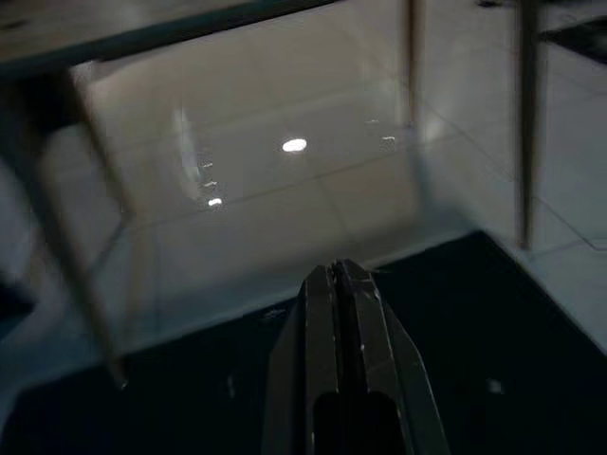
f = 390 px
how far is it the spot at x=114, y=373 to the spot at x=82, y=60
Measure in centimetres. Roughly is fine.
66 cm
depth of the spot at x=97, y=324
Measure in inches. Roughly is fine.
30 in
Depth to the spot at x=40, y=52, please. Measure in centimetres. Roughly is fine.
43 cm
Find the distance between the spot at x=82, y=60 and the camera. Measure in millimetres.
444 mm
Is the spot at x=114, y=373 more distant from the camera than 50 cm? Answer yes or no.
yes
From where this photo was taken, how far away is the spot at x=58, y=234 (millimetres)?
650 mm
